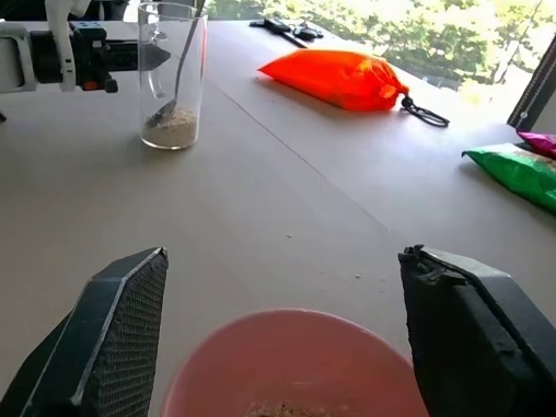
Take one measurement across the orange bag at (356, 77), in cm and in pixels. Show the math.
Physical size: about 7.4 cm
Edges: (351, 110), (361, 54)
Apparent size = sqrt((361 - 351)^2 + (110 - 54)^2) = 57 px
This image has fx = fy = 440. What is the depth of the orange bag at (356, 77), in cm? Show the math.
Depth = focal length * physical size / apparent size = 440 * 7.4 / 57 = 57.1 cm
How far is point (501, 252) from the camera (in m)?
0.412
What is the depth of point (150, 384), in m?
0.087
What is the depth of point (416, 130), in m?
0.607
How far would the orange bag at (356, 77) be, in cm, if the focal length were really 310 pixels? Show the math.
Depth = focal length * physical size / apparent size = 310 * 7.4 / 57 = 40.2 cm
